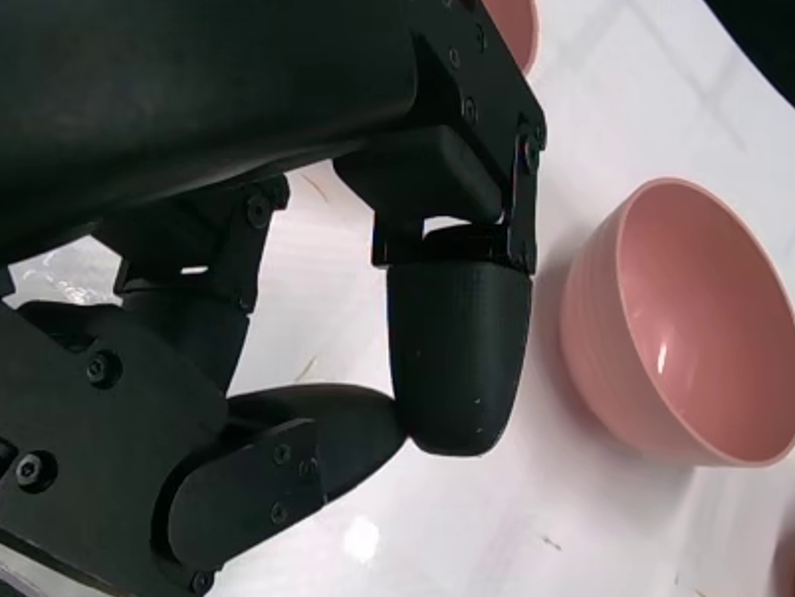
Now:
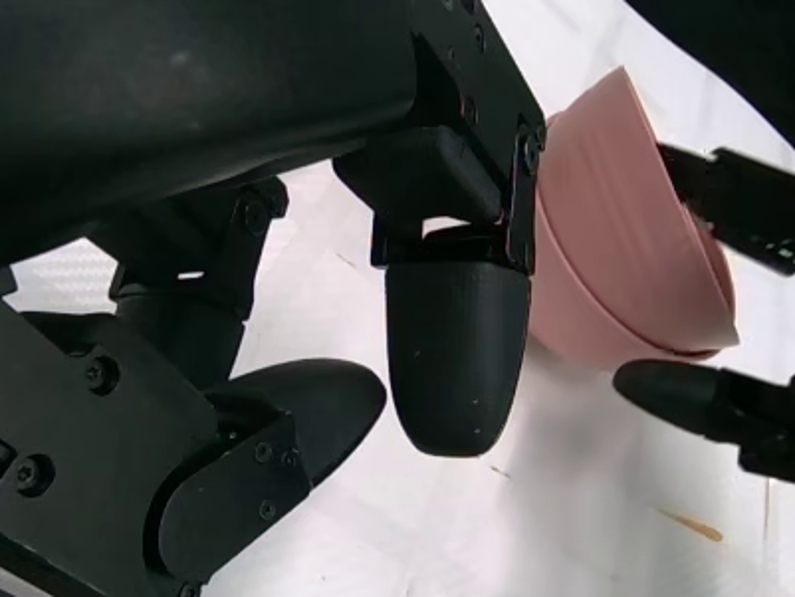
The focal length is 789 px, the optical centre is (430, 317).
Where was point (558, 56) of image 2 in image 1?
[667, 109]
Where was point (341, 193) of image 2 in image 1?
hidden
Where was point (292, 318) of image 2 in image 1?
[368, 365]
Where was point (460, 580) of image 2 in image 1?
out of view
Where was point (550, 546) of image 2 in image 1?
out of view
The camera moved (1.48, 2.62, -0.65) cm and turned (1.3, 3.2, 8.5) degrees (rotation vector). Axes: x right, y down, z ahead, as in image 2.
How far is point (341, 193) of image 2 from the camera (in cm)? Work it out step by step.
In image 1: hidden, so can't triangulate
Depth ≈ 31.3 cm
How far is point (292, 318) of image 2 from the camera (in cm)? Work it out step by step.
In image 1: (368, 365)
Lens distortion: small
With the camera's turn undone = (368, 365) rotated by (-1.3, -3.2, -8.5) degrees = (333, 395)
Parallax in y = 395 - 318 = 77 px
Pixels from centre = 395 - 317 = 78 px
Depth = (focal length × move down - pixels from centre × move ahead) / parallax = (789 × 2.62 - 78 × (-0.65)) / 77 = (2067.18 - (-50.7)) / 77 = 2117.88 / 77 = 27.5 cm
